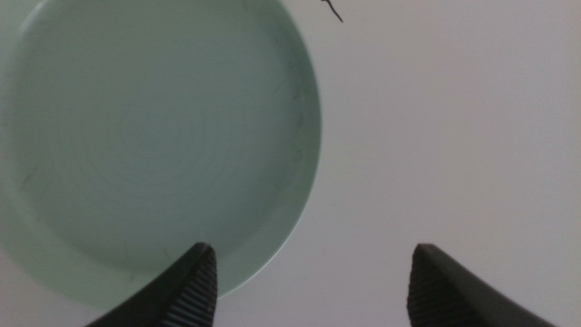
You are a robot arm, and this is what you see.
1. For the fingertips to meet the pale mint green bowl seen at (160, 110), what sideways, vertical and forward/back shift is required in inches?
left by 3.1, up by 0.8, forward by 4.8
